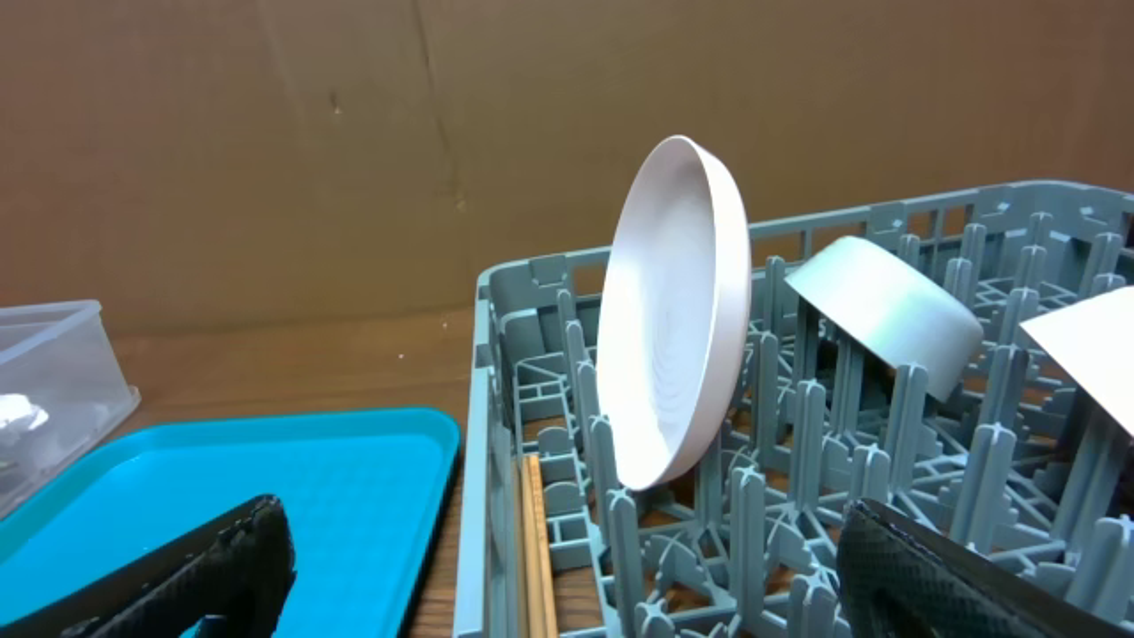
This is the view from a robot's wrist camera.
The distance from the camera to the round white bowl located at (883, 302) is 310 millimetres.
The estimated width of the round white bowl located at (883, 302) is 49 millimetres.
